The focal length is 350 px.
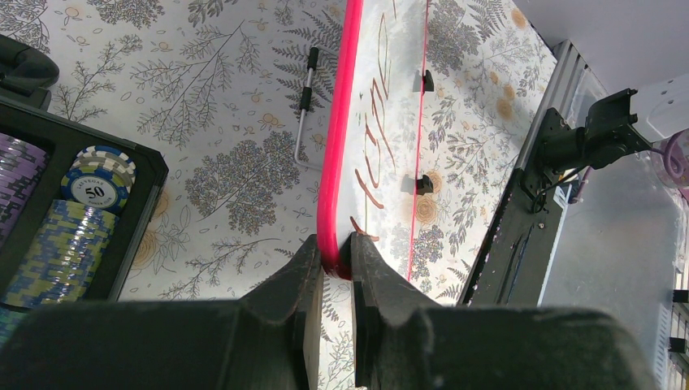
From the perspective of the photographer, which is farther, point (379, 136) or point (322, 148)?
point (322, 148)

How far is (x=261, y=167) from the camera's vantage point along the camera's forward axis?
357mm

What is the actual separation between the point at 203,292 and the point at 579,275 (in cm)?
59.8

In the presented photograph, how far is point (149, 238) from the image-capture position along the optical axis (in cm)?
29.7

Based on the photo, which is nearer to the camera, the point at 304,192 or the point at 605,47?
the point at 304,192

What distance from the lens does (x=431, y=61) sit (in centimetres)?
51.4

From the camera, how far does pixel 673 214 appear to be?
81.5cm

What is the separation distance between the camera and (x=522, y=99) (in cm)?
60.9

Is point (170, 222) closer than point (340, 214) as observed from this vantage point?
No

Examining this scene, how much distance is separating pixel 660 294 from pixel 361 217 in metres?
0.873

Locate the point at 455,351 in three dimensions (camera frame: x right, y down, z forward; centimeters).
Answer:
(1.0, 1.3, 3.1)

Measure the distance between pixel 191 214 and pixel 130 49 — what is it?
162 millimetres

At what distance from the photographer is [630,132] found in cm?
46.4

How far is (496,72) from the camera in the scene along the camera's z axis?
586 millimetres

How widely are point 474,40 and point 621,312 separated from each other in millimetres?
557

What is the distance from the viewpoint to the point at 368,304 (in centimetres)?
7.4

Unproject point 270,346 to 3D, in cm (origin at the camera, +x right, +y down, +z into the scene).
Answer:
(-1.0, 2.0, 4.7)

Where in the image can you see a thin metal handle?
(305, 106)
